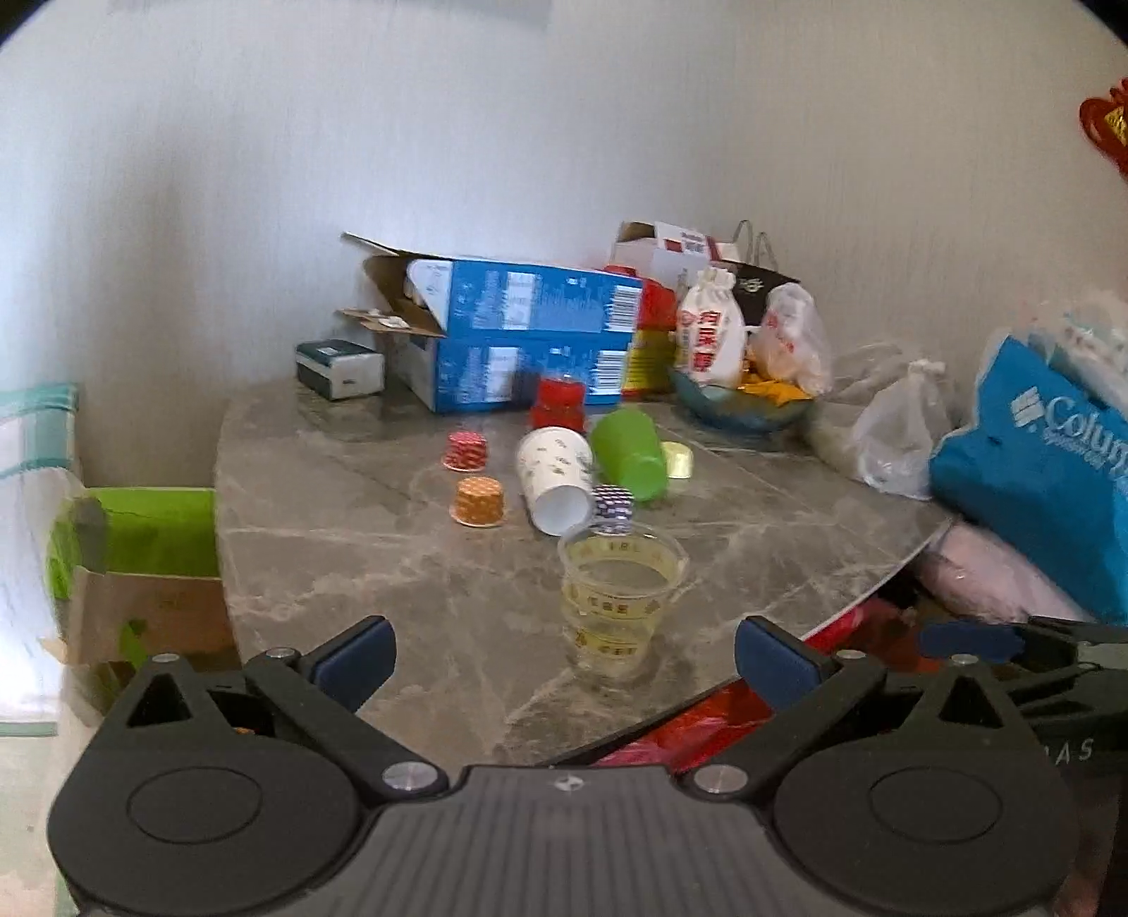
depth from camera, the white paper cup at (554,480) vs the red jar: closer
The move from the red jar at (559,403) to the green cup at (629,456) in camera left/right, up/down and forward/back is 2.7 inches right, 3.0 inches down and 5.4 inches back.
